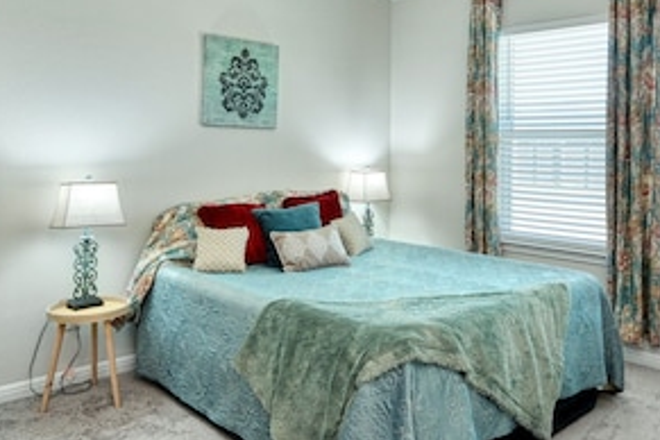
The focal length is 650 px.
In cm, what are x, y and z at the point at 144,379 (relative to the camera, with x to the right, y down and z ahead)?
(-102, 86, 386)

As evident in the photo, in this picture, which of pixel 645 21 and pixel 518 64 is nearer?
pixel 645 21

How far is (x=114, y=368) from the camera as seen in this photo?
3412mm

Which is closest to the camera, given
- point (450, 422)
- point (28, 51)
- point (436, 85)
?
point (450, 422)

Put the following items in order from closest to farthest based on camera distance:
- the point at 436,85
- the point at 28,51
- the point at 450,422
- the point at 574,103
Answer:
1. the point at 450,422
2. the point at 28,51
3. the point at 574,103
4. the point at 436,85

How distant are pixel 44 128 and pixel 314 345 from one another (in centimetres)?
203

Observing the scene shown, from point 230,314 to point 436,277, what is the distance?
108cm

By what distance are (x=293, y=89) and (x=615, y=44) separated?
222 cm

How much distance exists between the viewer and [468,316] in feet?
8.80

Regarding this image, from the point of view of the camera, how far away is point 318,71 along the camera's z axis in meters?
4.85

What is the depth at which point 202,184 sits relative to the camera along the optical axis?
14.1ft

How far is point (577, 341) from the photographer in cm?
318

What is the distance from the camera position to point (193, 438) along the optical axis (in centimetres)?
312

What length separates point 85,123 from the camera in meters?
3.73

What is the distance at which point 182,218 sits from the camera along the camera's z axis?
4.00 metres

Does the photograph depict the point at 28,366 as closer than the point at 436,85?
Yes

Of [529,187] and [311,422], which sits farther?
[529,187]

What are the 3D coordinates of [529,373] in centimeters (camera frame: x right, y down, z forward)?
(85, 63, 282)

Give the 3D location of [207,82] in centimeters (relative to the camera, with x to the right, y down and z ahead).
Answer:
(-79, -91, 420)

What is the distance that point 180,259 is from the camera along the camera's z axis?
379 centimetres

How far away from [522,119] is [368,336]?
9.03 feet

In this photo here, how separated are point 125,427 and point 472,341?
170 centimetres

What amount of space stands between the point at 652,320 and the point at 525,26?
214 centimetres
